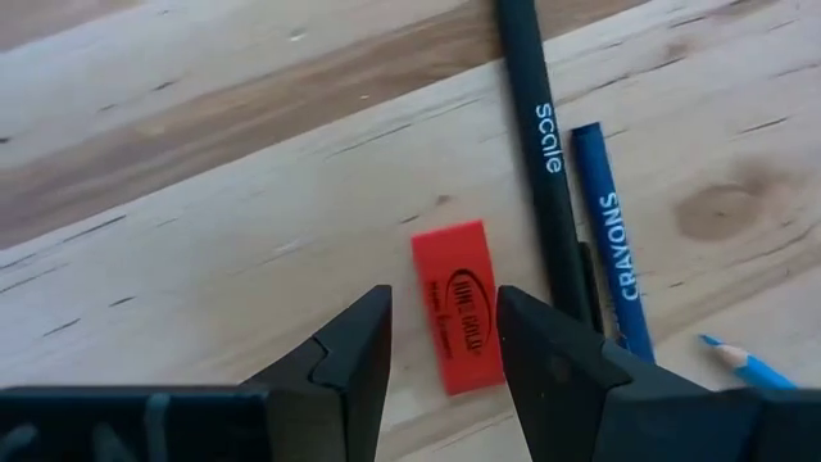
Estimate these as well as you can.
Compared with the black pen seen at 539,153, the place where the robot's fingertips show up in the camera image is lower.
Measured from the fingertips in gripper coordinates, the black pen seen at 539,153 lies 23mm right, 38mm up and 15mm forward.
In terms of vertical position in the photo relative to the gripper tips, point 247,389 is further down.
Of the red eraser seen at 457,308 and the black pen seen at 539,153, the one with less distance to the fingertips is the red eraser.
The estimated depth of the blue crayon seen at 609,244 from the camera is 115mm.
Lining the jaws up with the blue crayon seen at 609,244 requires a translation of 45mm right and 13mm up.
